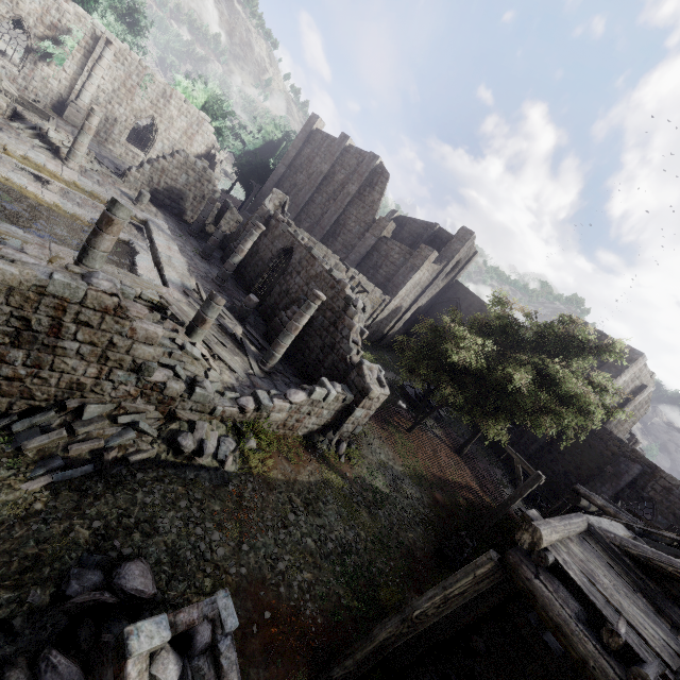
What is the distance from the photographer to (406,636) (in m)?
6.30

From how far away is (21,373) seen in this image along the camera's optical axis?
6719mm

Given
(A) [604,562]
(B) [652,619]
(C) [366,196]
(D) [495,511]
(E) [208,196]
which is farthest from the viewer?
(C) [366,196]

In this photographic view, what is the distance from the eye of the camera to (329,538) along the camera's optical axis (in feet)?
33.0

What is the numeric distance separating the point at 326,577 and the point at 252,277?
16.7 m

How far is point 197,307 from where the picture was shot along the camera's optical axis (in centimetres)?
1369

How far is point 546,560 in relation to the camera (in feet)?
17.8

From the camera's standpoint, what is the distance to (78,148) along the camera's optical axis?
57.5 feet

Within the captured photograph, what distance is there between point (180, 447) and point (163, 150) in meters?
30.6

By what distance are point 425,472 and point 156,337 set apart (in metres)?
15.0

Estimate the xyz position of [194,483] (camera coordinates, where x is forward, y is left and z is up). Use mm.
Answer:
(8633, 3682, -3655)

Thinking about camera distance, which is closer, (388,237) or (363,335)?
(363,335)

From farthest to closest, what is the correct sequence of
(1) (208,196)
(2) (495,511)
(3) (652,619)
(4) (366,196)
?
(4) (366,196) → (1) (208,196) → (2) (495,511) → (3) (652,619)

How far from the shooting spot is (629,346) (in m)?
26.3

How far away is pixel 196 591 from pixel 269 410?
5.16 metres

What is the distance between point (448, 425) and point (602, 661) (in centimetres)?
2354

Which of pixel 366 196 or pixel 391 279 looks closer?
pixel 391 279

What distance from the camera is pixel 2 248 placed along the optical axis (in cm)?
563

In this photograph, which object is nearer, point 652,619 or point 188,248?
point 652,619

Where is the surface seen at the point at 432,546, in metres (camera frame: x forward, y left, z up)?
(13.00, -3.55, -7.90)

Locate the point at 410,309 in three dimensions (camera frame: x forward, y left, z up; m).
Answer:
(33.41, -6.94, 2.98)

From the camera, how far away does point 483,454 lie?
87.6ft

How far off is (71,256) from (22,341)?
5.82 metres
